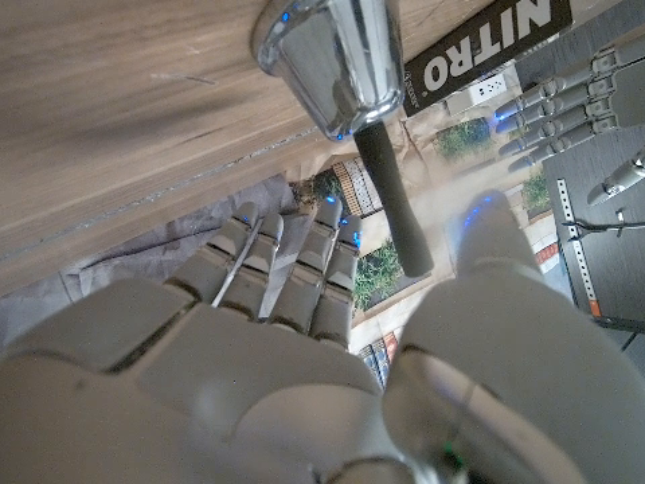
Find how much deeper the black golf ball box near 489,42 is than the bell near 335,61 in this image. Give it in cm. Leave out the unit. 13.0
farther from camera: the spot at 58,231 than the spot at 562,102? no
Need depth of the spot at 211,114 from the camera. Give it in cm. Leave out the unit. 18.5
Which is closest to the camera between the spot at 359,273 and the spot at 505,113? spot at 505,113
What's the 3D distance the bell near 335,61 to the black golf ball box near 489,42 (cm)? Leave out the unit. 19.8
Of the two, the spot at 637,332 and the spot at 477,137, which one is farther back? spot at 637,332
Please compute the straight-line distance between the spot at 477,137 and the spot at 359,273. Give it in cm. Leave out the unit. 50.6
